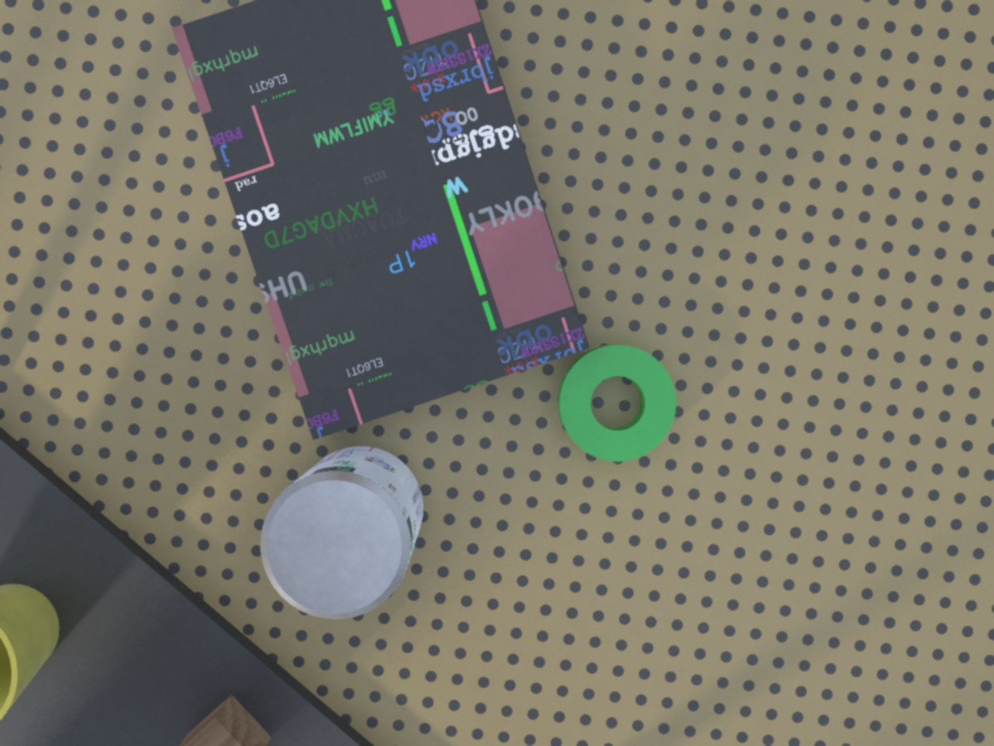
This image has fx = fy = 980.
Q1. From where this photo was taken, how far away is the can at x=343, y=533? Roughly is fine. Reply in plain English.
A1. From the lens, the can at x=343, y=533 is about 48 centimeters away.

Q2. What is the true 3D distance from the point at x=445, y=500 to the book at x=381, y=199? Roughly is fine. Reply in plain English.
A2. In the real scene, the point at x=445, y=500 and the book at x=381, y=199 are separated by 18 centimeters, point to point.

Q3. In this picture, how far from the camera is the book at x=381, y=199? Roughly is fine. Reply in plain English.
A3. The z-distance from the camera to the book at x=381, y=199 is 55 centimeters.

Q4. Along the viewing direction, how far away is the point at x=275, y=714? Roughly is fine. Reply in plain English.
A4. The distance between the lens and the point at x=275, y=714 is 58 centimeters.

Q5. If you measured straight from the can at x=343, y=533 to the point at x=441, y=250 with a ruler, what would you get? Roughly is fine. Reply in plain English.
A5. A string stretched from the can at x=343, y=533 to the point at x=441, y=250 would measure 17 centimeters.

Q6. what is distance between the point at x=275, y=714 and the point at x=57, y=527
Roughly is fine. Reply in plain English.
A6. As the crow flies, the point at x=275, y=714 to the point at x=57, y=527 is 17 centimeters.

